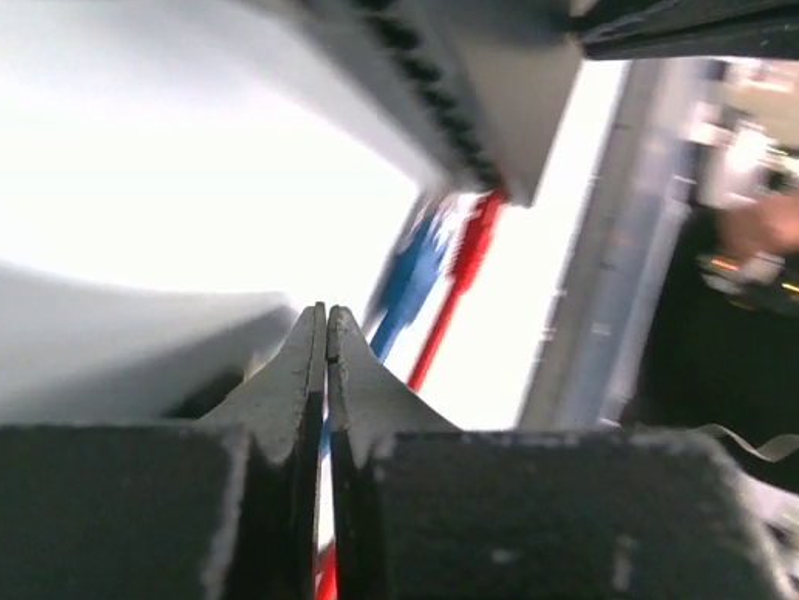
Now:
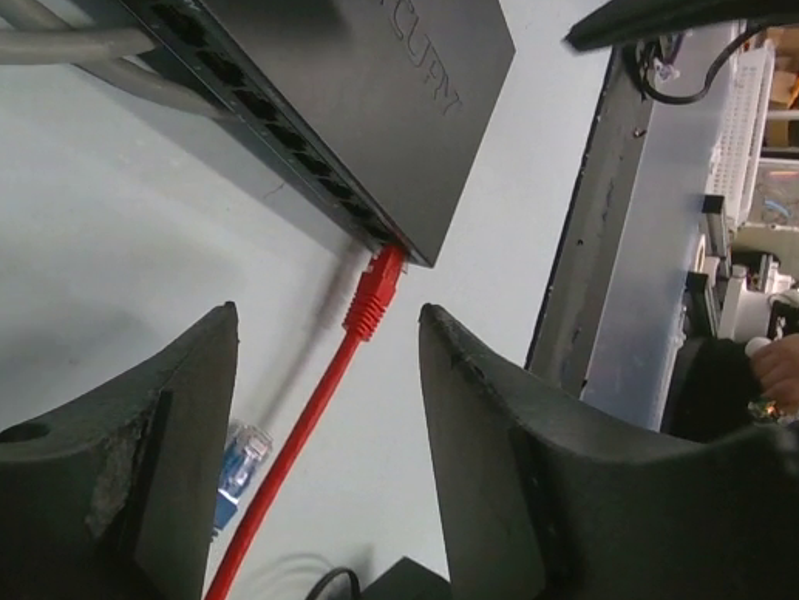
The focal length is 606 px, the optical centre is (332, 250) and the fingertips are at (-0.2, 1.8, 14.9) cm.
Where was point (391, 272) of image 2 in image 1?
[492, 219]
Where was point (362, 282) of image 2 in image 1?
[464, 228]
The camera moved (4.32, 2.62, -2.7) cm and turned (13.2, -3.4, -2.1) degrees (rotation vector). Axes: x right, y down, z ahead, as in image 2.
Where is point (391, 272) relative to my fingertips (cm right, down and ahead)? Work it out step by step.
Same point in image 1: (492, 219)
Lens distortion: small
With the camera's turn undone = (492, 219) rotated by (-13.2, 3.4, 2.1) degrees = (533, 367)
Disparity in x = 533 - 391 = 142 px
Pixels from centre = 533 - 332 = 201 px
Depth = (focal length · move right - pixels from centre · move ahead) / disparity = (606 · 4.32 - 201 · (-2.7)) / 142 = (2617.92 - (-542.7)) / 142 = 3160.62 / 142 = 22.3 cm
Right of the camera = (x - centre x) · depth / focal length = (391 - 332) · 22.3 / 606 = 2.2 cm
Down from the camera = (y - centre y) · depth / focal length = (272 - 250) · 22.3 / 606 = 0.8 cm
From the fingertips = (right, down, depth) - fingertips = (2.2, 0.8, 22.3) - (-0.2, 1.8, 14.9) = (2.4, -1.0, 7.4) cm
Between the fingers? no
